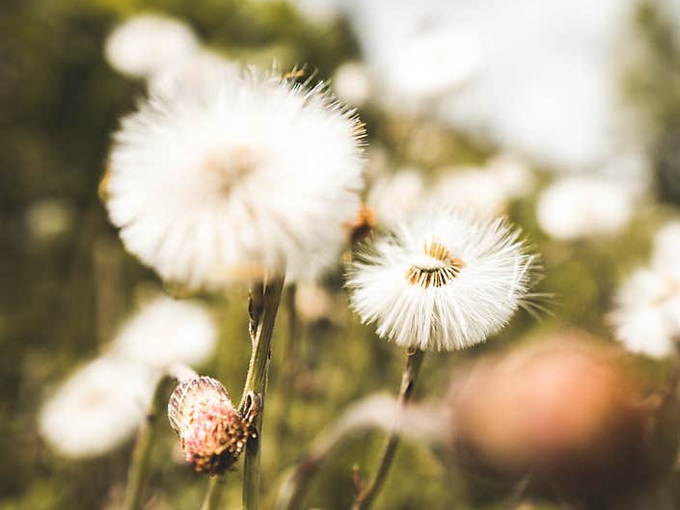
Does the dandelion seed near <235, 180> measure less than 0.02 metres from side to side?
No.
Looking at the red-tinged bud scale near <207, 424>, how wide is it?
Approx. 0.011 metres.
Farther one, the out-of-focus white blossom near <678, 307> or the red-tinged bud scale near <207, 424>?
The out-of-focus white blossom.
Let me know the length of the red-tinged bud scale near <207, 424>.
Approx. 0.017 metres.
